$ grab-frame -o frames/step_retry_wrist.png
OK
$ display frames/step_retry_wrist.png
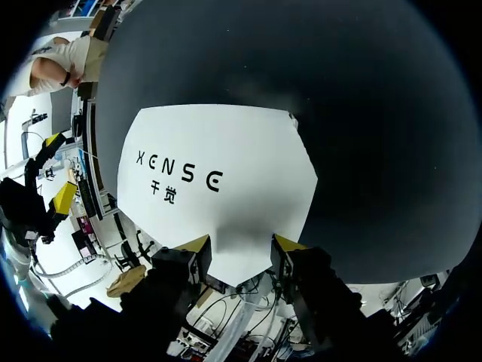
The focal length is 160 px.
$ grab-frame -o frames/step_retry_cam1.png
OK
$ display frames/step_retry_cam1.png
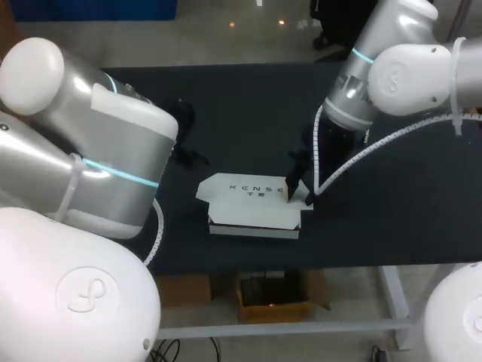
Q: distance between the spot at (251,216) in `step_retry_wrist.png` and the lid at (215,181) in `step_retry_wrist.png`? 0.040 m
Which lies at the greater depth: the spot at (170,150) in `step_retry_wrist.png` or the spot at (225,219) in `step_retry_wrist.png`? the spot at (170,150) in `step_retry_wrist.png`
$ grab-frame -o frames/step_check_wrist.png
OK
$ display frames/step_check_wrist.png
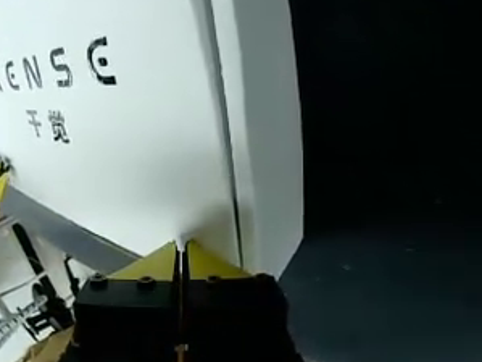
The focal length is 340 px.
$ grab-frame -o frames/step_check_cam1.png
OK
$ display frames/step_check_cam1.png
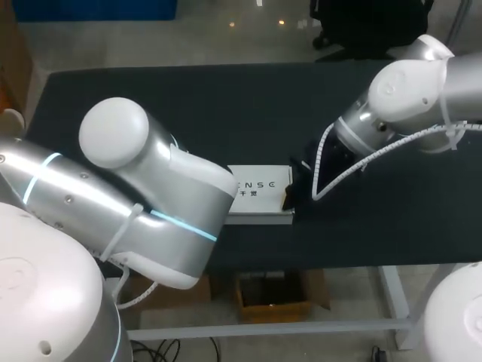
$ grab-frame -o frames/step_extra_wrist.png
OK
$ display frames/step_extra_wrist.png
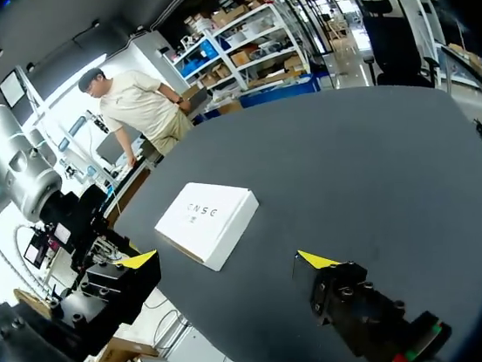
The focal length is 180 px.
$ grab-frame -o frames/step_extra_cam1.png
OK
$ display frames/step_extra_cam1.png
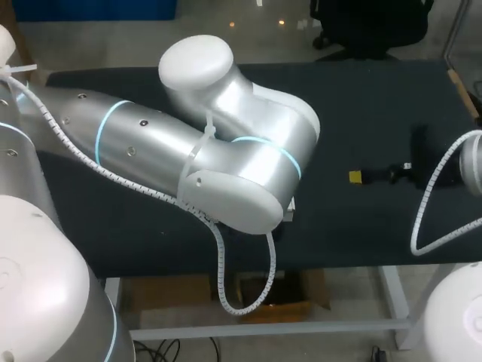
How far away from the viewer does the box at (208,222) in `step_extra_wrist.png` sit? 0.292 m
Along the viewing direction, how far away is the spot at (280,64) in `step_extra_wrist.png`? 2.577 m
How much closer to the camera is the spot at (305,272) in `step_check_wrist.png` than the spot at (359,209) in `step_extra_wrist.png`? 0.078 m
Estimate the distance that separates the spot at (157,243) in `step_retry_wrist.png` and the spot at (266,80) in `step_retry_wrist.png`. 2.360 m
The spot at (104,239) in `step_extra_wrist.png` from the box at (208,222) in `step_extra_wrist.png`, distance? 0.191 m
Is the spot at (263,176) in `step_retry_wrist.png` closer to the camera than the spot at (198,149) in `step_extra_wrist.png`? yes
